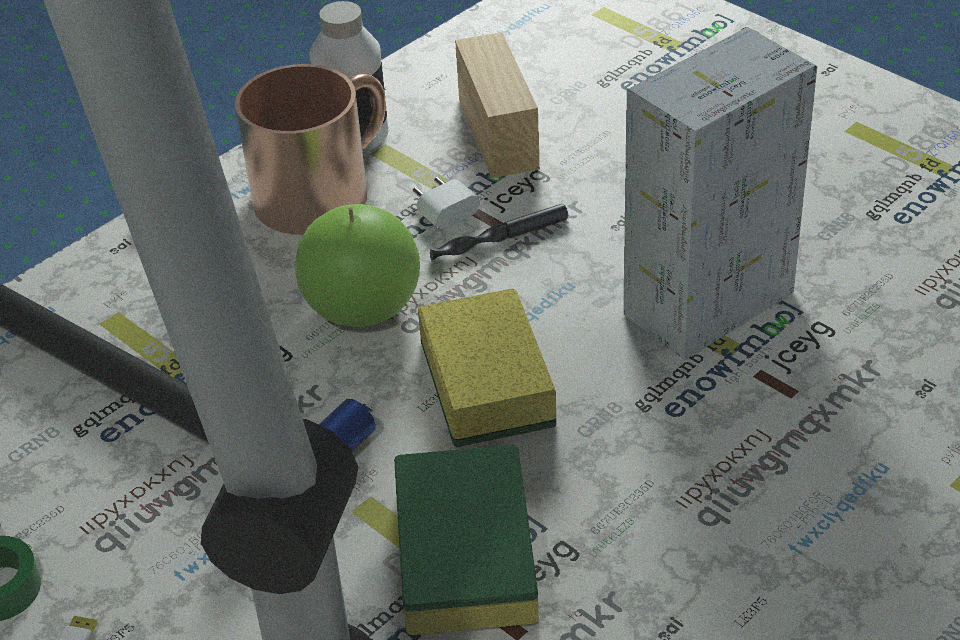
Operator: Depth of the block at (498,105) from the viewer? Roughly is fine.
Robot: Roughly 122 cm
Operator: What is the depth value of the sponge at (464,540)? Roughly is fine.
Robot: Roughly 95 cm
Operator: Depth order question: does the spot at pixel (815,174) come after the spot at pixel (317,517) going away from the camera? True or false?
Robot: True
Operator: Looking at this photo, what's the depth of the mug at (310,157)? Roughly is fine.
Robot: Roughly 116 cm
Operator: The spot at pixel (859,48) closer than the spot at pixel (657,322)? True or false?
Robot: False
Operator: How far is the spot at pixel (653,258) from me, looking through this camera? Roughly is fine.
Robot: Roughly 106 cm
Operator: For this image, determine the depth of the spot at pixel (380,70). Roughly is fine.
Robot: Roughly 125 cm
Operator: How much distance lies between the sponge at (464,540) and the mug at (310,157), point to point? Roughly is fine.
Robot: Roughly 33 cm
